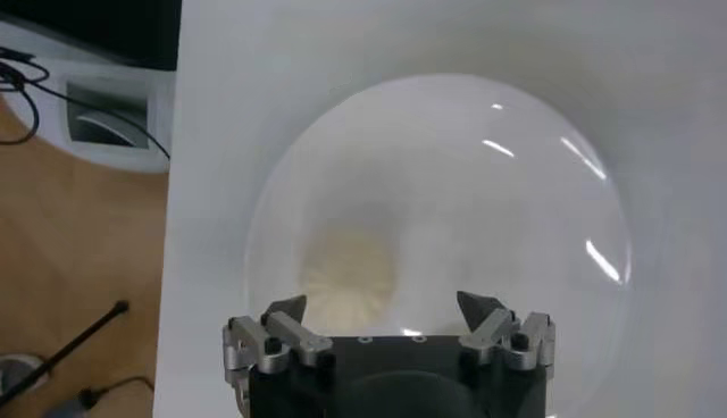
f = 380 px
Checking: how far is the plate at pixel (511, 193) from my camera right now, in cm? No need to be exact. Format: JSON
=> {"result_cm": 31}
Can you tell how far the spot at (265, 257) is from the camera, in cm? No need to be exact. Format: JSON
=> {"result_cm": 30}
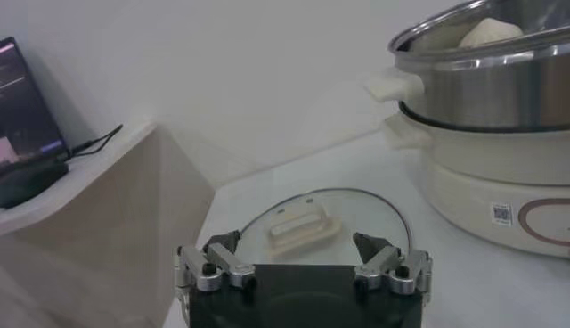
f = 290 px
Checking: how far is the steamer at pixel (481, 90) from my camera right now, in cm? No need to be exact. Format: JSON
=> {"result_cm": 24}
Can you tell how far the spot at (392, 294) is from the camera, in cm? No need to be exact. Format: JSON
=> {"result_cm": 14}
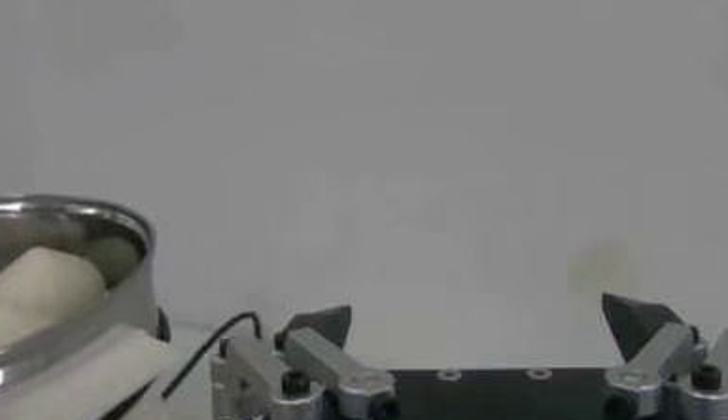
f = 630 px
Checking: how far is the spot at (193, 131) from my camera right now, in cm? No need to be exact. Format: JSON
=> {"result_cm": 68}
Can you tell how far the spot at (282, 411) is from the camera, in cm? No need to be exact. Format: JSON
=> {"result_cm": 15}
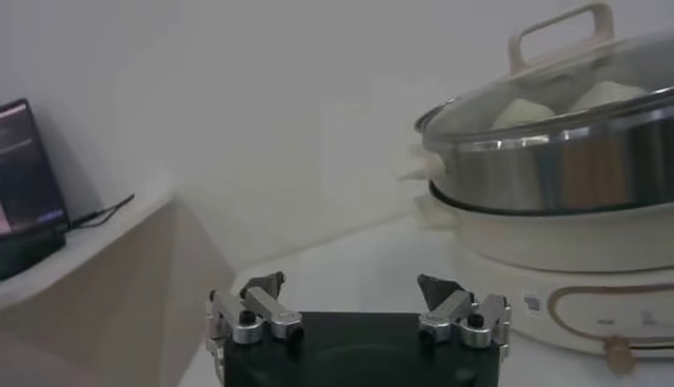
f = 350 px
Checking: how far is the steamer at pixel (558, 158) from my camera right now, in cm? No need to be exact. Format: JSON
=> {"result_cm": 24}
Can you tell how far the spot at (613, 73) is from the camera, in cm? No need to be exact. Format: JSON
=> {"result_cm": 38}
